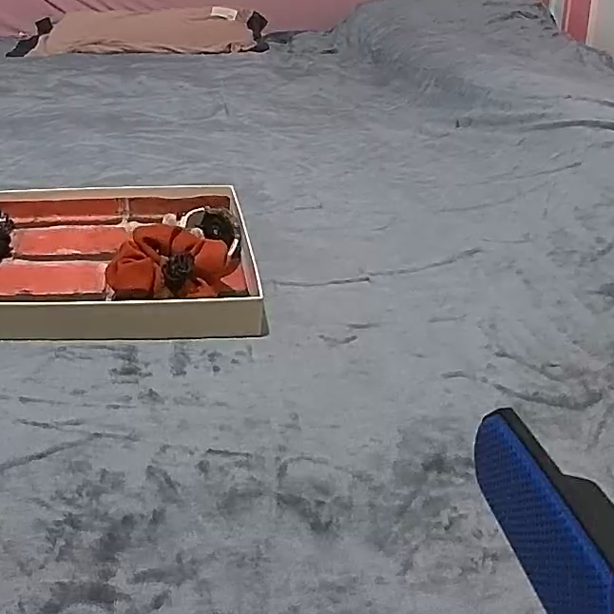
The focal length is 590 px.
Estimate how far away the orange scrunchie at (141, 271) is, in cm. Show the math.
Actual size ~ 10.0 cm
Edge pixels: (110, 261), (234, 260)
Size in pixels = sqrt((234 - 110)**2 + (261 - 260)**2) = 124 px
Distance from the camera = focal length * actual size / size in pixels = 590 * 10.0 / 124 = 47.6 cm
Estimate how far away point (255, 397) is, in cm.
38.6
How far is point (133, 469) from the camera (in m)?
0.324
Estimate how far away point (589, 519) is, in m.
0.072
